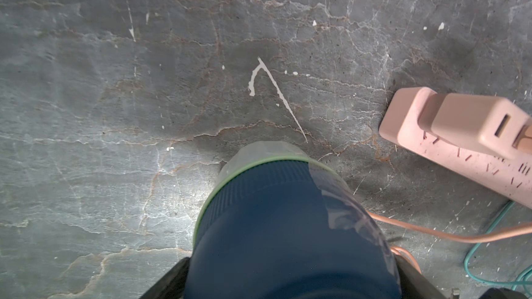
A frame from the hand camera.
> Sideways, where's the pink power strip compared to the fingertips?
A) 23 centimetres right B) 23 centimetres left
A
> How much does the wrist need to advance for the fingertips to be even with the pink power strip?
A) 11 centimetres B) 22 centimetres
A
